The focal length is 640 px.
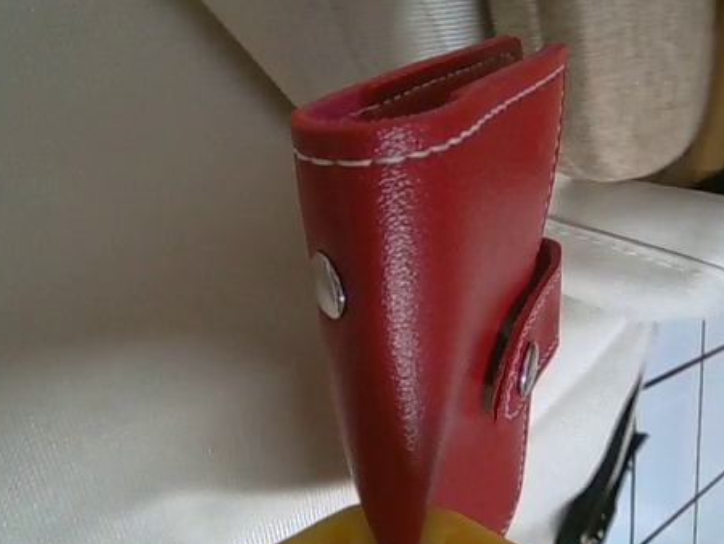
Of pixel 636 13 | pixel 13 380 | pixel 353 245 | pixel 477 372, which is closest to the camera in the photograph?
pixel 353 245

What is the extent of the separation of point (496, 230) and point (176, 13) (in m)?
0.081

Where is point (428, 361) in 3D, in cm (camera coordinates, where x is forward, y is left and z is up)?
(7.0, -0.7, -1.0)

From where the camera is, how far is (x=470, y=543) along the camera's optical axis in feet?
0.253

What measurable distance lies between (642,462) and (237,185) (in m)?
0.321

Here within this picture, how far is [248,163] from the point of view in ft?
0.455

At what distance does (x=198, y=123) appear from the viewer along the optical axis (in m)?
0.130

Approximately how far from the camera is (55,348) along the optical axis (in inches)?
4.58

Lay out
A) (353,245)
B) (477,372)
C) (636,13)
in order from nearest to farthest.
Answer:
1. (353,245)
2. (477,372)
3. (636,13)

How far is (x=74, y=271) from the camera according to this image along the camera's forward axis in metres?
0.115

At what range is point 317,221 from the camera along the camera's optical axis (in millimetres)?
62

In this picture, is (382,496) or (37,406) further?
(37,406)

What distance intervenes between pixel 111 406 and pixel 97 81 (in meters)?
0.061

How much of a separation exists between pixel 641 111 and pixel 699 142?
0.026 m

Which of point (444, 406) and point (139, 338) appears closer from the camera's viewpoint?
point (444, 406)

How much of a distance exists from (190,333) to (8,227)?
0.039 metres

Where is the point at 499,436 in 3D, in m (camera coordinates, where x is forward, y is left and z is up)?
(0.112, -0.025, -0.030)

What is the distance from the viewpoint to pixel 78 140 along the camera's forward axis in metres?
0.114

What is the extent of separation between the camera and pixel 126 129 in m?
0.120

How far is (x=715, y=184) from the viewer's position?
16.2cm

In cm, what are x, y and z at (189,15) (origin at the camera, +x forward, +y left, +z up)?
(12.8, 3.4, 5.0)

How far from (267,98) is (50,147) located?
0.048m

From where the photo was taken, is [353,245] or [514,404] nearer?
[353,245]
